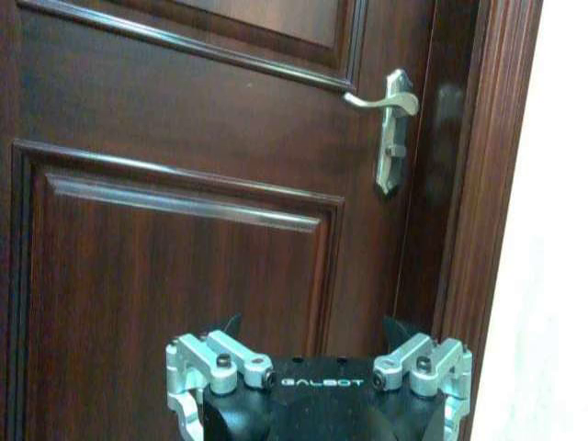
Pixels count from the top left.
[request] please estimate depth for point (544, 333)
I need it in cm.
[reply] about 46.5cm
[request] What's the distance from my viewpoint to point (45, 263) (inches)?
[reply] about 15.5in
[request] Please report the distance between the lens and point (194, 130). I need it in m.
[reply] about 0.415m
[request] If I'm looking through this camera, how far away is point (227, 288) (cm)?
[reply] about 45.0cm
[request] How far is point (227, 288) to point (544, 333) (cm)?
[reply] about 50.0cm
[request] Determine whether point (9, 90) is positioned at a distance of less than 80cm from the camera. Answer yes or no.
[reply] yes
